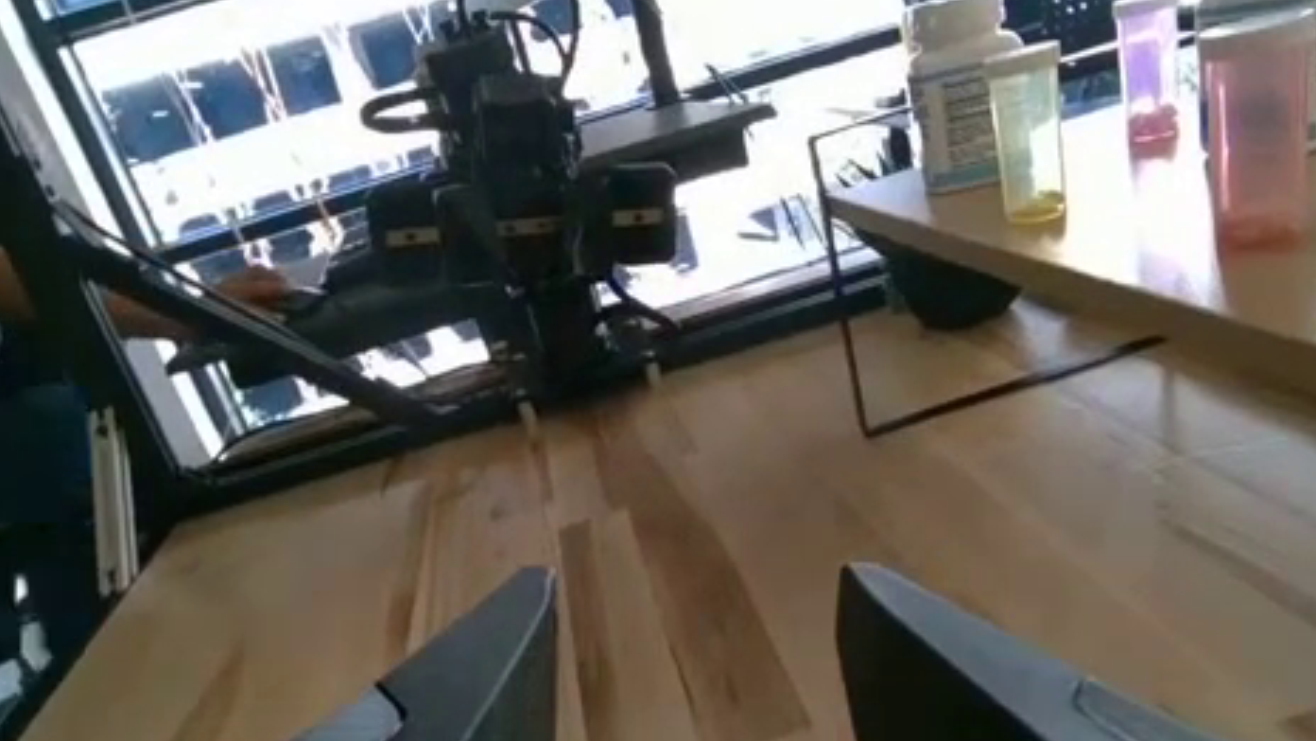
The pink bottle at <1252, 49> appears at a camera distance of 0.248 m.
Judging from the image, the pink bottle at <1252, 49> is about 0.064 m long.
